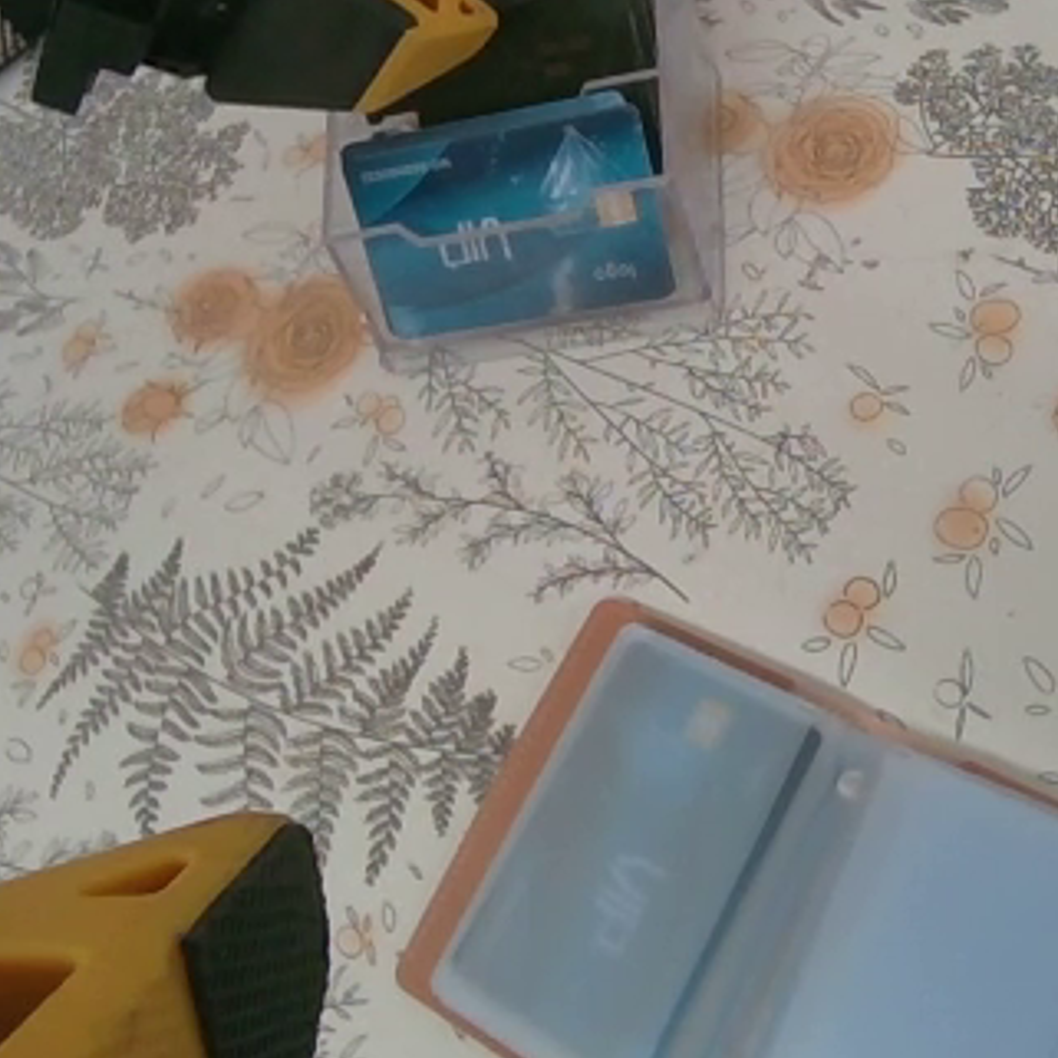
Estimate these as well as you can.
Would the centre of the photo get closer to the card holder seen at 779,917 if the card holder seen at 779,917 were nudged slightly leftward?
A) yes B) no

A

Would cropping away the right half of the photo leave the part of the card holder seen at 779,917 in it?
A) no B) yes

A

